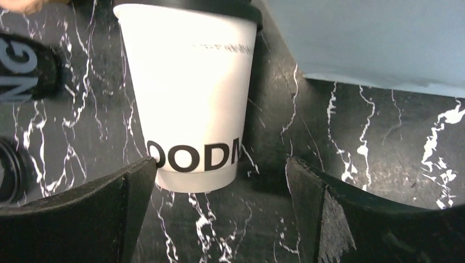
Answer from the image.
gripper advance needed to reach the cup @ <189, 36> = 3 cm.
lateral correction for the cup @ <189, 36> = Left.
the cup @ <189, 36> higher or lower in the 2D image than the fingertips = Higher.
